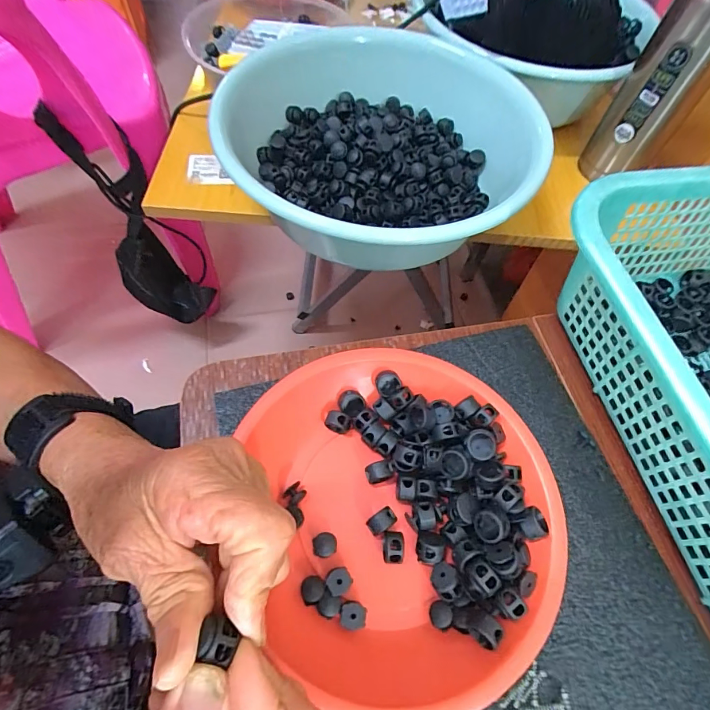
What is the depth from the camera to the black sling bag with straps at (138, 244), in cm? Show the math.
Edges: (42, 101), (158, 313)
True span parallel to the image plane ≈ 41.3 cm
Span in the image = √((158 − 42)² + (313 − 101)²) = 242 px
Focal length ≈ 410 px
Distance from the camera = focal length × true span / span in the image = 410 × 41.3 / 242 = 70.0 cm
